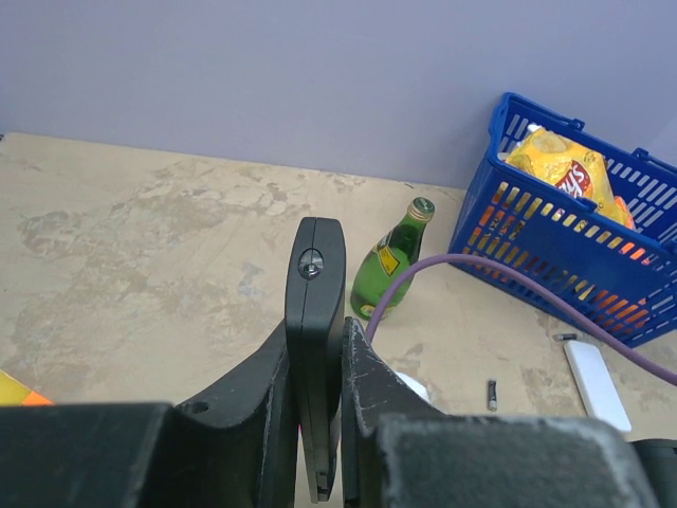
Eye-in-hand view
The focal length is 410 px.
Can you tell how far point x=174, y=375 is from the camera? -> 431mm
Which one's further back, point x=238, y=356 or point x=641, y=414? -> point x=641, y=414
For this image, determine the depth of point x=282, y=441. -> 89mm
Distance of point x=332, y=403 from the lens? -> 116mm
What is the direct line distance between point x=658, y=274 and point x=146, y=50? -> 757mm
